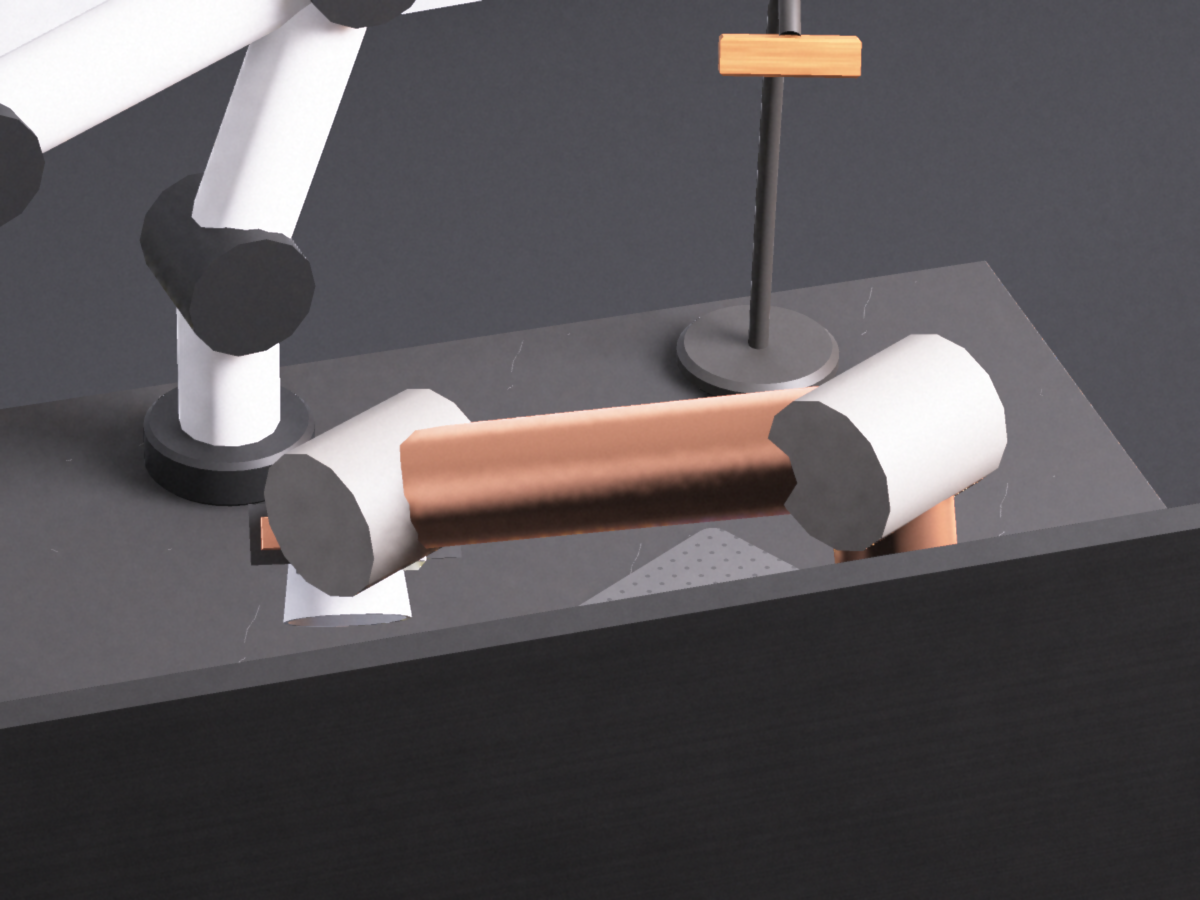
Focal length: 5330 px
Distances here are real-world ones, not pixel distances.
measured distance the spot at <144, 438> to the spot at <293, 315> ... 0.15 meters.
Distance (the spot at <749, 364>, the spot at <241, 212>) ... 0.42 meters.
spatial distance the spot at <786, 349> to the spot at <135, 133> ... 2.12 meters.
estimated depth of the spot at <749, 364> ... 3.70 meters.
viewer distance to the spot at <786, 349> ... 3.72 meters.
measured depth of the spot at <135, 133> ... 5.73 meters.
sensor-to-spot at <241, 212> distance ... 3.48 meters.
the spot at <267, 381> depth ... 3.56 meters.
